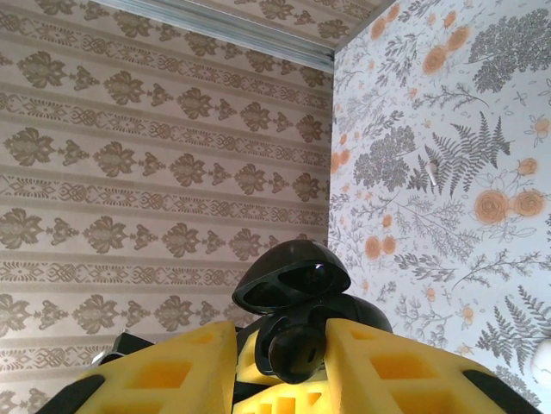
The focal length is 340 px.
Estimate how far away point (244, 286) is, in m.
0.117
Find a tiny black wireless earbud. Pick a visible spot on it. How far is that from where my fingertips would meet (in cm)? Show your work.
Where the fingertips would meet: at (282, 335), depth ≈ 9.3 cm
Tiny black wireless earbud: at (297, 348), depth ≈ 9.7 cm
Ahead = object depth - fingertip depth = 9.7 - 9.3 = 0.4 cm
Right of the fingertips ≈ 0.4 cm
Down from the fingertips ≈ 0.6 cm
Straight-line distance = sqrt(ahead^2 + right^2 + down^2) = sqrt(0.4^2 + 0.4^2 + 0.6^2) = 0.8 cm
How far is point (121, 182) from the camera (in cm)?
63.4
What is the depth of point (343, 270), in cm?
10.2
